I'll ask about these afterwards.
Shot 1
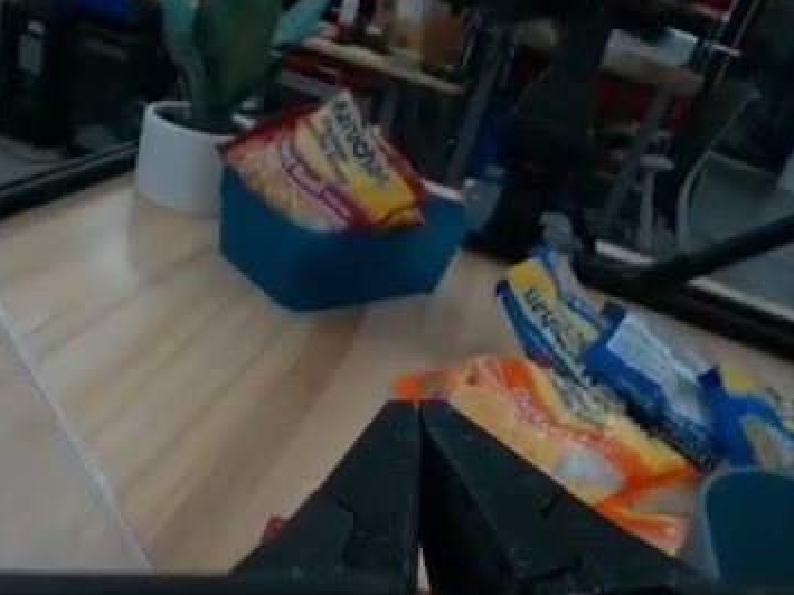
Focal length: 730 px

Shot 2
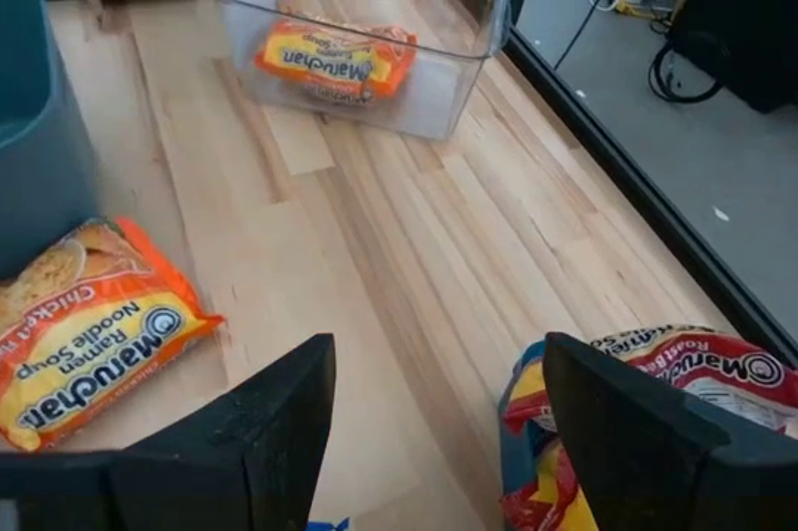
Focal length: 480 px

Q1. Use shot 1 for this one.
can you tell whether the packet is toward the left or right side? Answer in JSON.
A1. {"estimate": "right"}

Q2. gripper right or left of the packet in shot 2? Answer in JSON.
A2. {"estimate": "right"}

